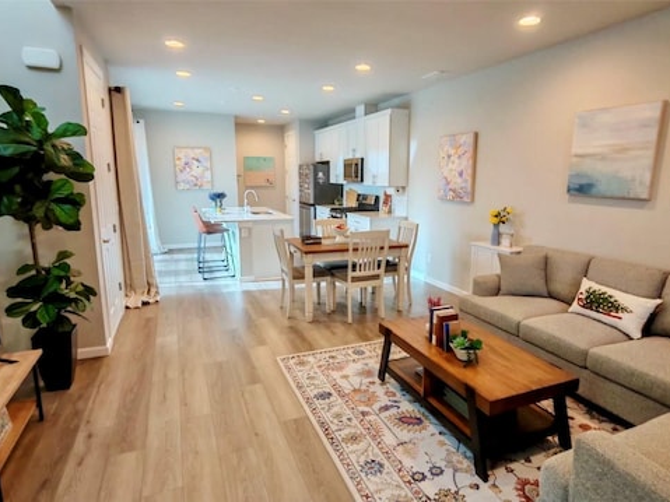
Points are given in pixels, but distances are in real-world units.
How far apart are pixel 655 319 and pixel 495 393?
1510 mm

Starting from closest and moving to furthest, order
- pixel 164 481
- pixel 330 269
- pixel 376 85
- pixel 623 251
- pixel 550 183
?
pixel 164 481
pixel 623 251
pixel 550 183
pixel 330 269
pixel 376 85

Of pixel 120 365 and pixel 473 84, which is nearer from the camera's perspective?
pixel 120 365

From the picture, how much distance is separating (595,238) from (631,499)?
263 cm

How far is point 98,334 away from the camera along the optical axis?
3.38 meters

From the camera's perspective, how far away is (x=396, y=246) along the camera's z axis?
167 inches

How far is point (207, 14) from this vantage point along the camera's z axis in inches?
117

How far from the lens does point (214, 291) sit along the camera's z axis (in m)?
5.19

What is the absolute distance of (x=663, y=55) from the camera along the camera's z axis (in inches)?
108

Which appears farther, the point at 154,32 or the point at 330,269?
the point at 330,269

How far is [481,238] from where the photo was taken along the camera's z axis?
4521 millimetres

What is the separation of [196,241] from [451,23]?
654 centimetres

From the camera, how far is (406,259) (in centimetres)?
435

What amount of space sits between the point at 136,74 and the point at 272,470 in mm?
4559

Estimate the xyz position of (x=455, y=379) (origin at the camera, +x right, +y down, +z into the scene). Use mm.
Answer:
(614, 655, 2081)

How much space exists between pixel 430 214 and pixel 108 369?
394 centimetres

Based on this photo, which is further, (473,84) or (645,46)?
(473,84)

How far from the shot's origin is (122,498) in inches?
75.6

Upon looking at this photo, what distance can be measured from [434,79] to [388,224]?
6.68 feet

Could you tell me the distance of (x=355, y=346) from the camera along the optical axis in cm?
352

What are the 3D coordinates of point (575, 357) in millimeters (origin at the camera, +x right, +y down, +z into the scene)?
(1485, 655, 2483)

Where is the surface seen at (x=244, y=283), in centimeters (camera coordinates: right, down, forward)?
(-118, 42, 547)

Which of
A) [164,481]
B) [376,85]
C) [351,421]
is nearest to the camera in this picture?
[164,481]
